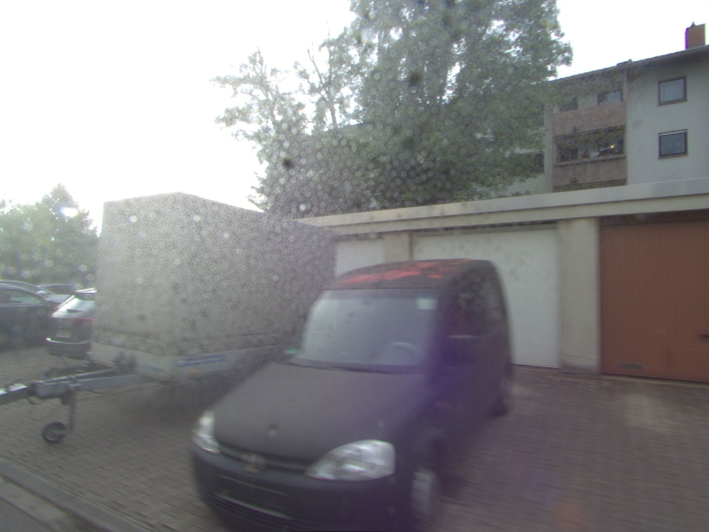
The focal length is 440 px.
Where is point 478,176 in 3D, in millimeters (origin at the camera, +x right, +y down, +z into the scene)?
(4468, -3122, 16080)

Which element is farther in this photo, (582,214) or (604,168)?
(604,168)

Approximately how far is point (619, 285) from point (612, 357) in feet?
3.34

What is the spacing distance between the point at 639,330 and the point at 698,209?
1.73 m

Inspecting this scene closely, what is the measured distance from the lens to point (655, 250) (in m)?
6.30

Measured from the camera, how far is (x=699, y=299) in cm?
605

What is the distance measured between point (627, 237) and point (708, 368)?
76.2 inches

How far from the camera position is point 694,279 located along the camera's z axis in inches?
239

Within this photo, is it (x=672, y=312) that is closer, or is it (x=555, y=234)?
(x=672, y=312)

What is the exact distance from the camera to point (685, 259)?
6.14m

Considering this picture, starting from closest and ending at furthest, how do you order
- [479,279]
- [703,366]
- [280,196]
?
[479,279] → [703,366] → [280,196]

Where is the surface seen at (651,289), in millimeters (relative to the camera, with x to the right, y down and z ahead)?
(4172, 316, 6305)

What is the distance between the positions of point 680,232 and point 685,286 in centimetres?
72

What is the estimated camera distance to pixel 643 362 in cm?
632

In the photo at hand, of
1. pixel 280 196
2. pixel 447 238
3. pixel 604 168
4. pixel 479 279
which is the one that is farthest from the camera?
pixel 604 168

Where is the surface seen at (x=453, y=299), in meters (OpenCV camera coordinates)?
(0.83, 0.27, 3.73)

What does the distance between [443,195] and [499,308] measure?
41.0ft

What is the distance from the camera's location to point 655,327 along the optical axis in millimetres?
6255

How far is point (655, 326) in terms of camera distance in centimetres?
626

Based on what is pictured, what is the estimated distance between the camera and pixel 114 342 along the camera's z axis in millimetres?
4976

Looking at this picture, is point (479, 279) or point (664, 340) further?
point (664, 340)

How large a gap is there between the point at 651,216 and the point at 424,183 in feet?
47.2

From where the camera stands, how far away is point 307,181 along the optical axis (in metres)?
18.1
